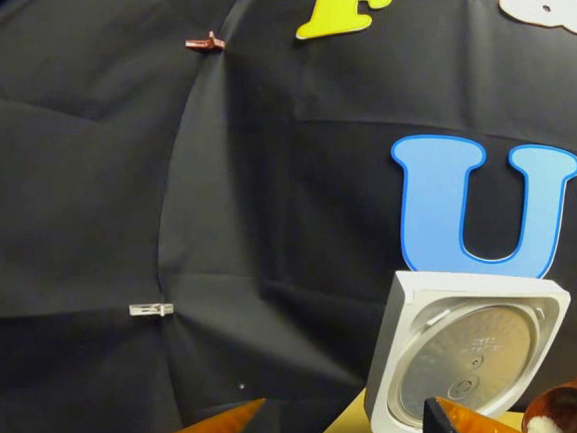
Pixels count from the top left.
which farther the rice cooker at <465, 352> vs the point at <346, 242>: point at <346, 242>
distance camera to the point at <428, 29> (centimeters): 50
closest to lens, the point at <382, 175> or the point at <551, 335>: point at <551, 335>
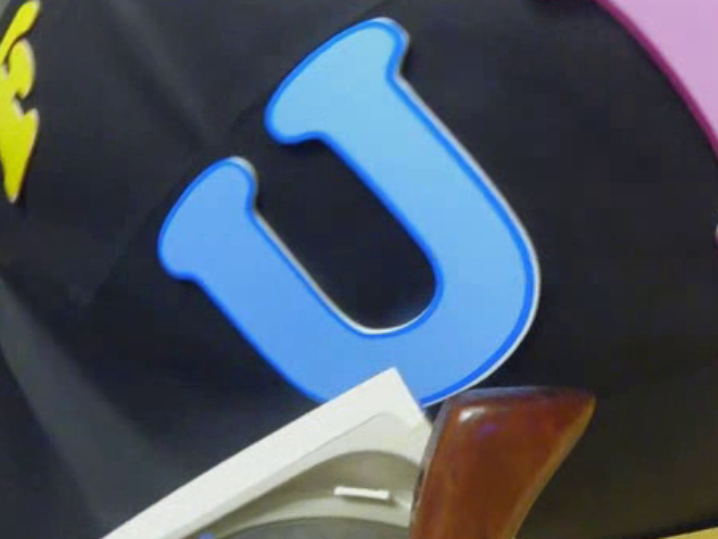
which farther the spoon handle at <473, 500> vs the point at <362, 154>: point at <362, 154>
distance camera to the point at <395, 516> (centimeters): 17
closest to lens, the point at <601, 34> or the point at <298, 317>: point at <601, 34>
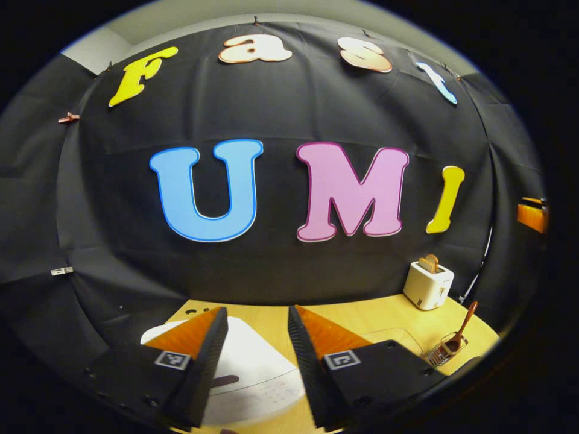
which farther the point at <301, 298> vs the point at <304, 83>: point at <301, 298>
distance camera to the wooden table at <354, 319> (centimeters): 60
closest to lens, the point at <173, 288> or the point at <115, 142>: point at <115, 142>
